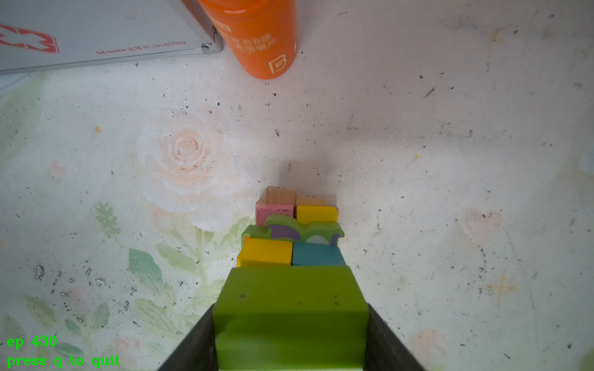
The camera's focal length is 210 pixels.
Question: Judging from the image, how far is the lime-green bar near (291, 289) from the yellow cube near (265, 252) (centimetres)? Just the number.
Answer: 3.9

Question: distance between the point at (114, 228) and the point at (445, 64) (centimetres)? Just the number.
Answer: 34.1

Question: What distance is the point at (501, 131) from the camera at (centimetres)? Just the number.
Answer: 17.9

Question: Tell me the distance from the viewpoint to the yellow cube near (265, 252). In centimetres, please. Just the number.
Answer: 12.4

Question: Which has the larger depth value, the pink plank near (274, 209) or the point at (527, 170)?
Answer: point at (527, 170)

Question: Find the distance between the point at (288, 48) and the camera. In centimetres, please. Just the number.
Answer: 14.8

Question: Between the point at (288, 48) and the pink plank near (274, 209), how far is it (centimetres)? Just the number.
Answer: 10.9

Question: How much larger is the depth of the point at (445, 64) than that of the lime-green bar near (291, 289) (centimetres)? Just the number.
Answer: 8.4

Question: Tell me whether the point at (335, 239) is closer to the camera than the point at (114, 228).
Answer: yep

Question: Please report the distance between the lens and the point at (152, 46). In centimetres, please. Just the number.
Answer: 16.3

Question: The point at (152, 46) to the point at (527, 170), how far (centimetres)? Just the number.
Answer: 33.0

